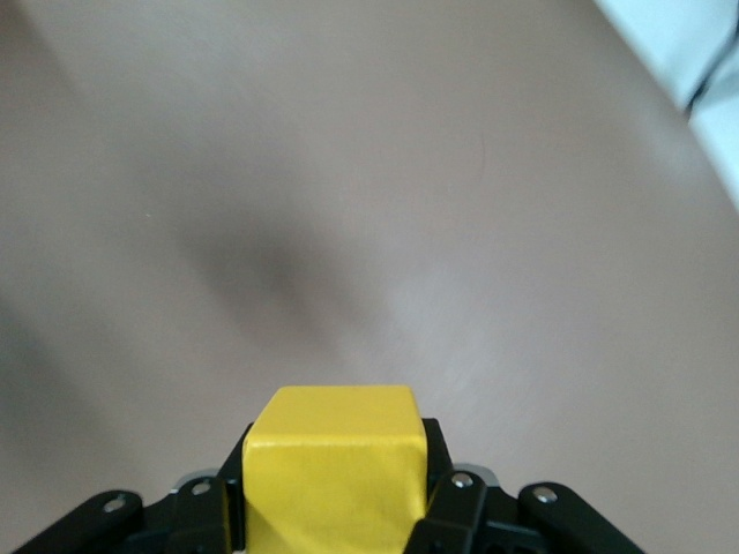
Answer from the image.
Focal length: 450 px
> Please determine whether the spot at column 72, row 180 is closer to the camera than the block seen at column 335, row 462.
no
> What's the camera's distance to the spot at column 392, row 133, in centimetres? Roughly is fine. Reply in plain English.
The z-distance from the camera to the spot at column 392, row 133 is 34 cm.
> What is the depth value of the spot at column 598, row 137, in centimetres? Roughly is fine. Reply in plain English.
The spot at column 598, row 137 sits 34 cm from the camera.
> Given 14 cm, is the spot at column 224, row 49 nearer the camera than that?
no
> How far away from the viewer does the spot at column 606, row 465 sit, in centimetres? Roughly is fine. Reply in plain English.
The spot at column 606, row 465 is at a depth of 34 cm.
> What's the z-distance of the spot at column 301, row 217 from the camera, in centimetres? Roughly is fine. Reply in plain English.
In camera coordinates, the spot at column 301, row 217 has a depth of 33 cm.
